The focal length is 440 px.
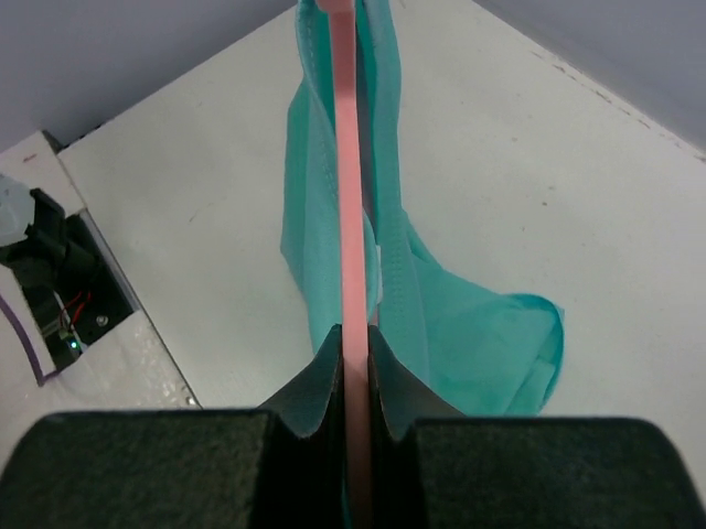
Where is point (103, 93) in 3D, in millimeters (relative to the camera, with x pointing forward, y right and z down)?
(721, -435, -300)

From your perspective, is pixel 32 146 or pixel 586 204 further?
pixel 32 146

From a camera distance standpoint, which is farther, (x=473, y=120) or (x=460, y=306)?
(x=473, y=120)

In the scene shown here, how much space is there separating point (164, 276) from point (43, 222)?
0.495 ft

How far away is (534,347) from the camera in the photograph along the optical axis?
19.16 inches

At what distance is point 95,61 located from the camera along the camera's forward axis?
0.679 meters

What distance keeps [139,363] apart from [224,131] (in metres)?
0.365

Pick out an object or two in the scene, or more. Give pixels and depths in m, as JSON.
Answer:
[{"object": "t-shirt", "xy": [462, 331], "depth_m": 0.501}, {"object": "pink bar", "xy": [345, 165], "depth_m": 0.126}]

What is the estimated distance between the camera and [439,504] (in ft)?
0.109

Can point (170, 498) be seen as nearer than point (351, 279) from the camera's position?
Yes

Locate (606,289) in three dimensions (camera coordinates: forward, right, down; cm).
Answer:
(51.2, 29.1, 2.1)

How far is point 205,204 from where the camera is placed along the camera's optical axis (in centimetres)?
62.3

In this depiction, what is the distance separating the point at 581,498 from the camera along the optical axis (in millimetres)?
30

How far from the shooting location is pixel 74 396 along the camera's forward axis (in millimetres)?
528

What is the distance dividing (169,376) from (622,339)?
0.533m

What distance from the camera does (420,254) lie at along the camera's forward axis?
0.555 meters

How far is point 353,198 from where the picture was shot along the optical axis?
124 millimetres

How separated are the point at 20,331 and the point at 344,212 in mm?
642
